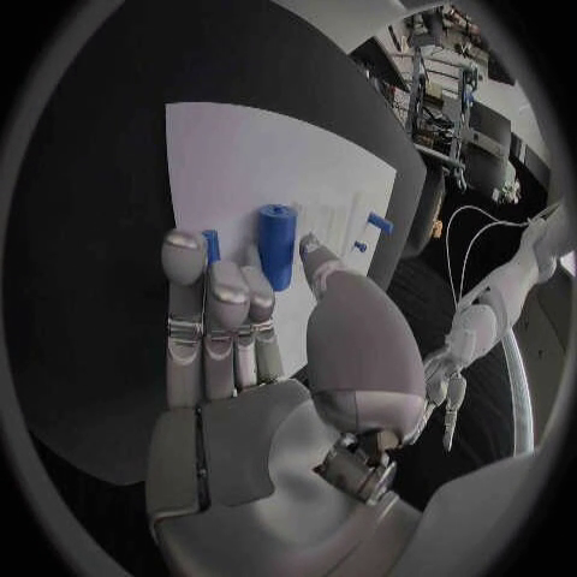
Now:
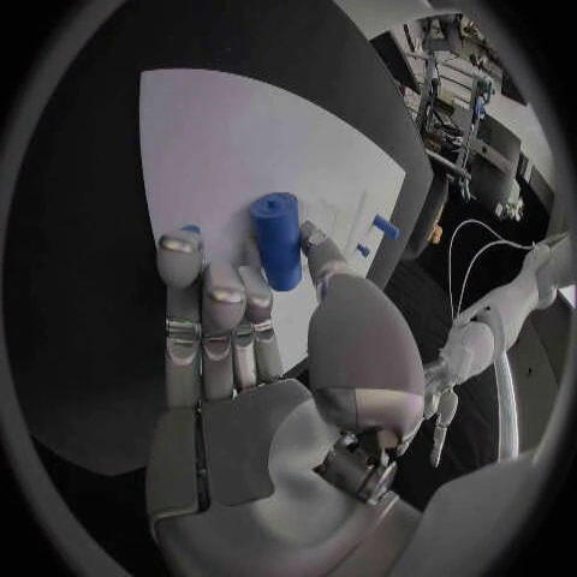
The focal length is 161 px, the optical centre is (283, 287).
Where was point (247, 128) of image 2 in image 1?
[250, 147]
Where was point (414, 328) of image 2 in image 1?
[420, 325]
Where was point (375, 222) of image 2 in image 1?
[370, 220]
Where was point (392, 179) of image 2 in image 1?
[384, 178]
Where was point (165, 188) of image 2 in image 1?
[185, 199]
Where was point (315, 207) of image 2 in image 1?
[312, 210]
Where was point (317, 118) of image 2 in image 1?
[308, 132]
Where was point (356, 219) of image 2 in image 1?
[351, 218]
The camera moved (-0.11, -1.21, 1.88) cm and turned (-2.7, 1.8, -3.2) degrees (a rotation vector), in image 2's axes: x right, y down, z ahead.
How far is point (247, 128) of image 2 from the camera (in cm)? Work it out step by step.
In image 1: (250, 147)
Lens distortion: too large to triangulate
Depth by eye ~ 8.1 cm
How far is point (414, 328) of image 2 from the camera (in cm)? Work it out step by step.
In image 1: (420, 325)
Lens distortion: too large to triangulate
Depth by eye ~ 122.0 cm
